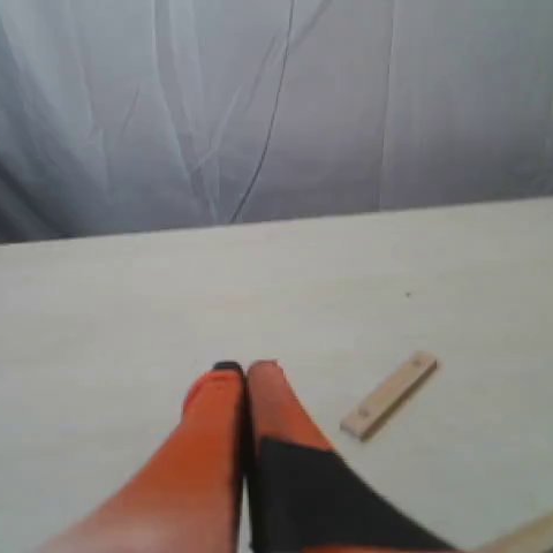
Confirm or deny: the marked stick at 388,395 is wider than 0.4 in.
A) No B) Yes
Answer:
B)
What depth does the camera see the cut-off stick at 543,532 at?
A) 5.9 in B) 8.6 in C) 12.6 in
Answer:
C)
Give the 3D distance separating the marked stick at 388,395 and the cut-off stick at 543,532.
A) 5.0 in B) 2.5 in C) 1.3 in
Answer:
A)
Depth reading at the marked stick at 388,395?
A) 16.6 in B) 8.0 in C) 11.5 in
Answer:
A)
